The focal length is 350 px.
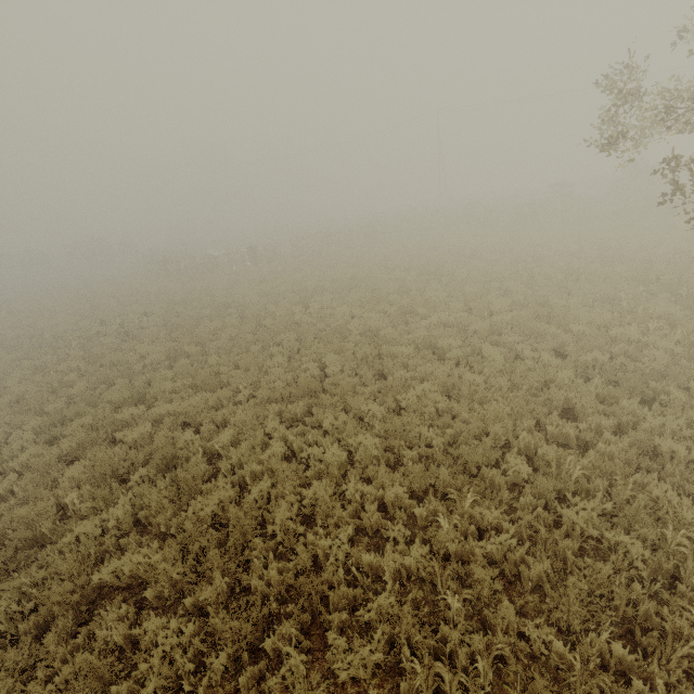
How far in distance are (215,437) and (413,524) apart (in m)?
4.69

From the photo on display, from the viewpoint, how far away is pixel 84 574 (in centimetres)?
504

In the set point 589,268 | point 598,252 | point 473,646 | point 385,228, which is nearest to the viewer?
point 473,646

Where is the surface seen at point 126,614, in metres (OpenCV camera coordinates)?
(-3.01, 3.65, 4.74)

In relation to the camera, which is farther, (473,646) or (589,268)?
(589,268)

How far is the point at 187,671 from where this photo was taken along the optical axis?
3930mm

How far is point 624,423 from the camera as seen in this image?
6.63 meters

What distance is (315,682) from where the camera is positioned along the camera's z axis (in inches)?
155

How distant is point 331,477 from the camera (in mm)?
6473

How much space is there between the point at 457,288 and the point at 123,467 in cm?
1279

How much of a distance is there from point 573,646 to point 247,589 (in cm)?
411

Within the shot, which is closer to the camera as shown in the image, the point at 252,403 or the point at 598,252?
the point at 252,403

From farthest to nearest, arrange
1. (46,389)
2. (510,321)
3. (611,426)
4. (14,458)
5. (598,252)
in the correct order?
(598,252) → (46,389) → (510,321) → (14,458) → (611,426)

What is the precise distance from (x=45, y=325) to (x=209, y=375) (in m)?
15.4

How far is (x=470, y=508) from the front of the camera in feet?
16.9

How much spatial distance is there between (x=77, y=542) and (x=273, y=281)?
1629 centimetres

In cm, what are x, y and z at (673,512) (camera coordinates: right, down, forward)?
(438, 221, 464)

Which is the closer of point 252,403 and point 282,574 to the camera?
point 282,574

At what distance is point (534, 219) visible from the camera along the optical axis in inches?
1062

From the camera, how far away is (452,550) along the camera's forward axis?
4797mm

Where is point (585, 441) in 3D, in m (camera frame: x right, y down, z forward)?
(4.38, 1.75, 6.39)
